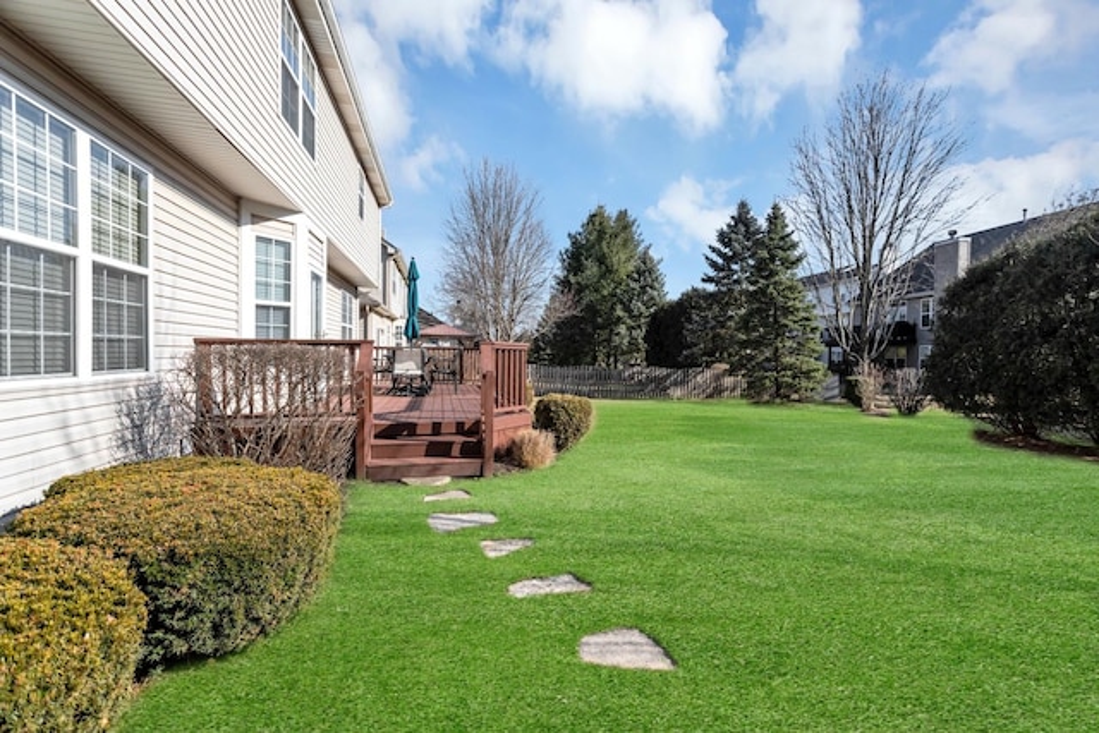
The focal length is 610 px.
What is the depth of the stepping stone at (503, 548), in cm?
438.7
